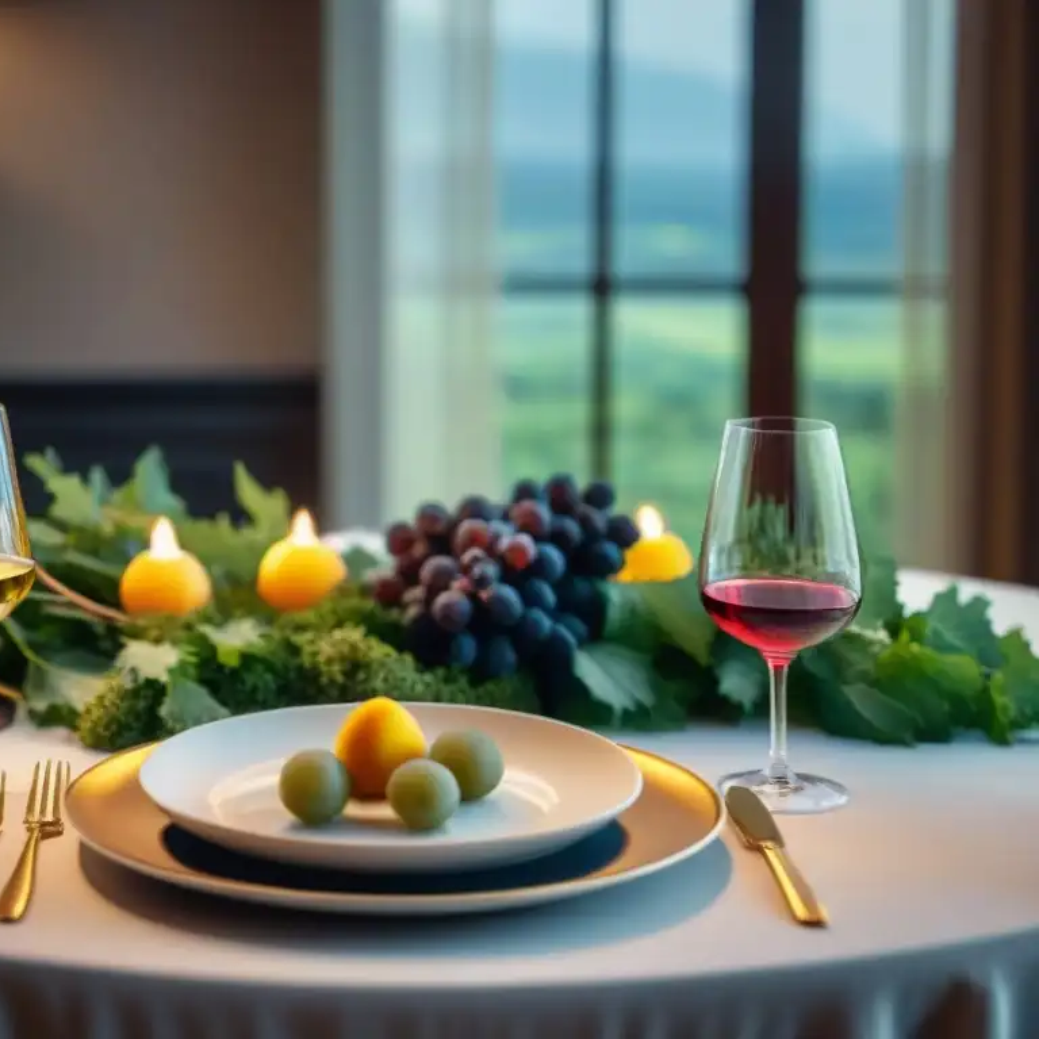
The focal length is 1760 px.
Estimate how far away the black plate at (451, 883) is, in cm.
95.5
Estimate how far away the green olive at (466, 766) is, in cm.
104.4
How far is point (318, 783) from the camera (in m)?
1.005
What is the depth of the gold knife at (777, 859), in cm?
104.1
